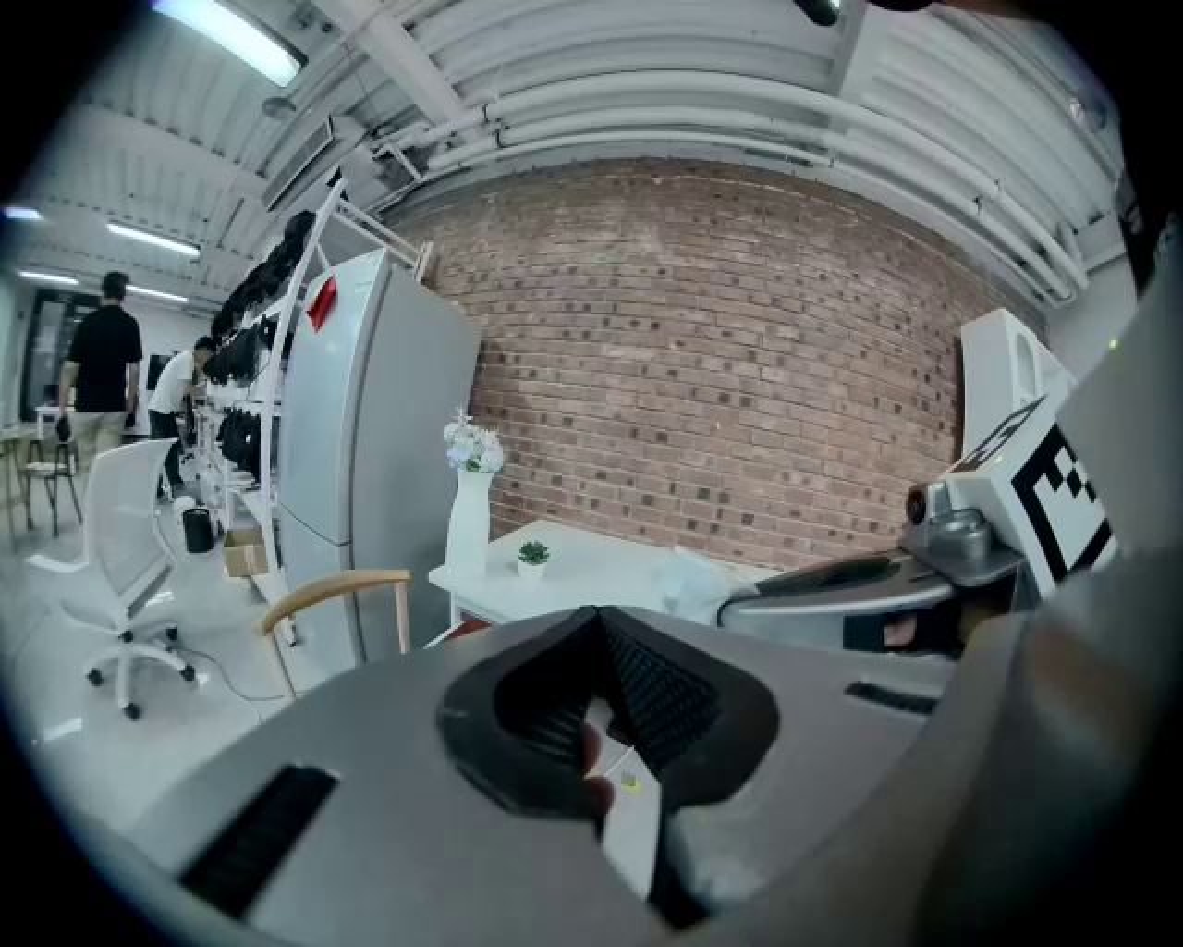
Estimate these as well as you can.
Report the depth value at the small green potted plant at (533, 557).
608 mm
